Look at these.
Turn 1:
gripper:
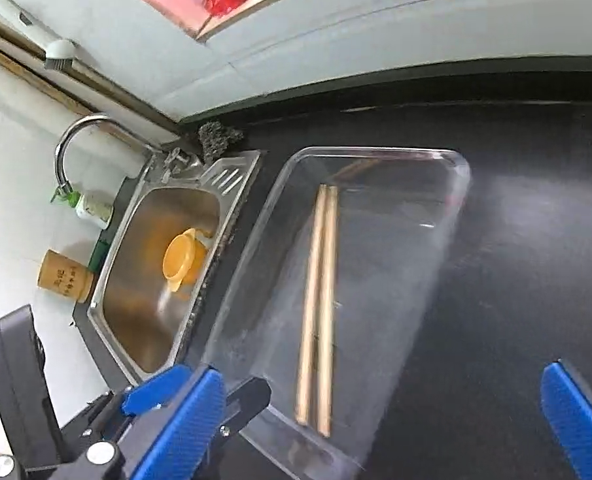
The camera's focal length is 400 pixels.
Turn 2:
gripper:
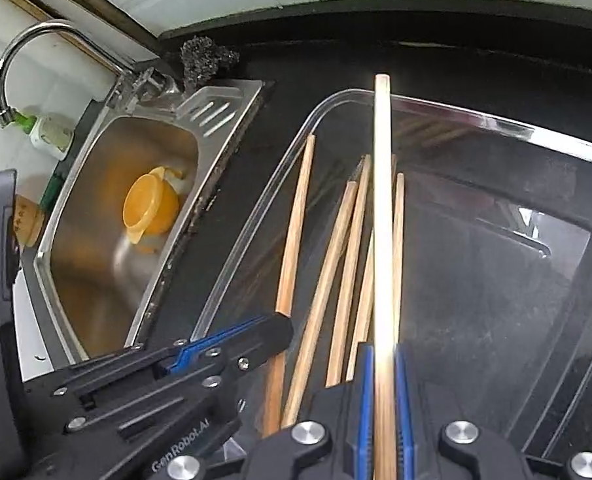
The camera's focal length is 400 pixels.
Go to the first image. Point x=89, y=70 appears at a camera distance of 68.9 centimetres.
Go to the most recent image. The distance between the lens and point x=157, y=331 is 35.8 centimetres.
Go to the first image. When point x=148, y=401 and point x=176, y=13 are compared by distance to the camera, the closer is point x=148, y=401.
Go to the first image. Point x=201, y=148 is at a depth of 67.6 centimetres.
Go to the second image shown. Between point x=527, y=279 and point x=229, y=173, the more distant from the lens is point x=229, y=173.
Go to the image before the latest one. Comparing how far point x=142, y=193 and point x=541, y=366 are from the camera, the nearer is point x=541, y=366.
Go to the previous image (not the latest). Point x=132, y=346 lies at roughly 69.0 centimetres from the camera.
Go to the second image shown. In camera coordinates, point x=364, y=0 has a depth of 28.7 centimetres.
